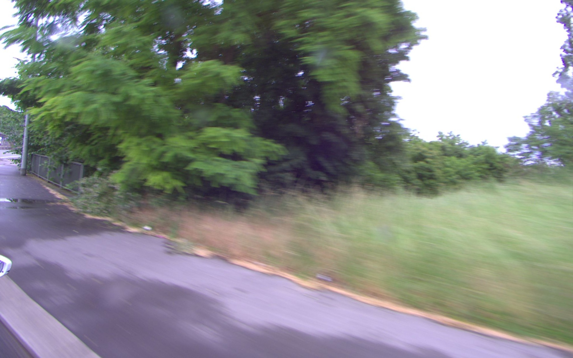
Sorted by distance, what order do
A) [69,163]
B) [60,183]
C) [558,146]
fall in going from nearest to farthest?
[69,163] → [60,183] → [558,146]

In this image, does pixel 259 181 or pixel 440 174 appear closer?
pixel 259 181

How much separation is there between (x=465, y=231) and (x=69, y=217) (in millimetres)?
8090

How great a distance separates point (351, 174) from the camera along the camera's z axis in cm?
1089

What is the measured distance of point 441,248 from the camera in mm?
4408

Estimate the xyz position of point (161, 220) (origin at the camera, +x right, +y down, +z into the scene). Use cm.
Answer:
(-261, 66, 610)

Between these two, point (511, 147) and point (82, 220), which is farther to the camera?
point (511, 147)

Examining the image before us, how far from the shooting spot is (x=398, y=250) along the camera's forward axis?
4.80 m

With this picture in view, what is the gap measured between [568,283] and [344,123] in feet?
17.2

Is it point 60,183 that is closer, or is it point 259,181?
point 259,181

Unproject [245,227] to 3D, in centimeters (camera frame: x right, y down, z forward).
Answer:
(-74, 68, 520)

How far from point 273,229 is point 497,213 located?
532cm

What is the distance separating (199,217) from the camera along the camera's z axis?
575 cm

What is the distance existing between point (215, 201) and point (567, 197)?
9.45m

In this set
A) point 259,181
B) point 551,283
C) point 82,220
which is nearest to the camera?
point 551,283

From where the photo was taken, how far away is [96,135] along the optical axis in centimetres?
858

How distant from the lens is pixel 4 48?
5.09m

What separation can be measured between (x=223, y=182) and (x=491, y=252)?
15.7ft

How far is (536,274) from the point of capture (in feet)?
13.5

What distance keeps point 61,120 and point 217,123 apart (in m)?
3.82

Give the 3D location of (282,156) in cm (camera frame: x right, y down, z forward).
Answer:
(-12, -73, 733)

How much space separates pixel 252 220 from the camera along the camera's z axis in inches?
262

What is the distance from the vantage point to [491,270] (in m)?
4.02
